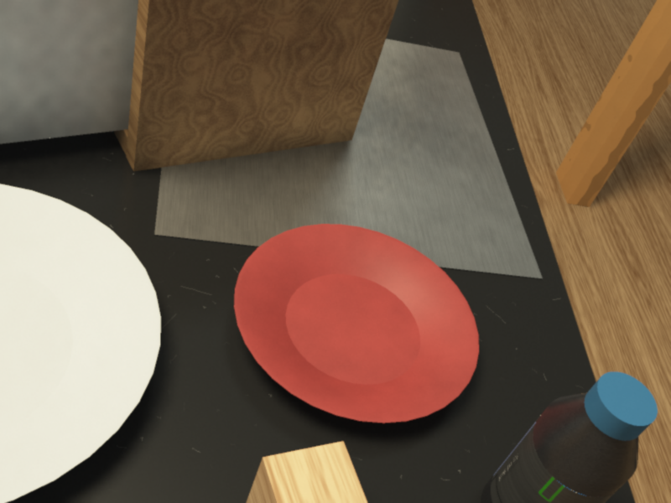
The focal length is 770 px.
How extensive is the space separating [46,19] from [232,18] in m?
0.115

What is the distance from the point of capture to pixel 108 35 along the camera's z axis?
1.639 ft

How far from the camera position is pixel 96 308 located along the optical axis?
0.455 meters

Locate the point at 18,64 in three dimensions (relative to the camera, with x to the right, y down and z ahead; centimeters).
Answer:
(-20.0, -11.8, 48.4)

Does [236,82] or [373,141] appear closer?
[236,82]

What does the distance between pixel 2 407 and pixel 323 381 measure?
0.579ft

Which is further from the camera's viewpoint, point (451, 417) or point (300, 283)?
point (300, 283)

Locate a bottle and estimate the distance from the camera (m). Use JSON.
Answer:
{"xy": [578, 447], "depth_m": 0.366}

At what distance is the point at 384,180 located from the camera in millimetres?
625

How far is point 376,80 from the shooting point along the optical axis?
72.9 cm

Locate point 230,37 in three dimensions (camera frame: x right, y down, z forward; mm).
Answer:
(-70, -143, 513)

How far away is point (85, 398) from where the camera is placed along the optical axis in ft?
1.347

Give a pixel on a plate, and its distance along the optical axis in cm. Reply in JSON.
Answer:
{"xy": [356, 323], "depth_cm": 50.4}

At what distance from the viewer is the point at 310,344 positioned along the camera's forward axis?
1.580ft

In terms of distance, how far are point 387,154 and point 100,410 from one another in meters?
0.343

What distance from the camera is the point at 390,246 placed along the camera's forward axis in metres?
0.547

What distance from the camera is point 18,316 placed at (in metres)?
0.444

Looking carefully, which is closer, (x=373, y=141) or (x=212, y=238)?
(x=212, y=238)

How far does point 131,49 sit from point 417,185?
24.8cm
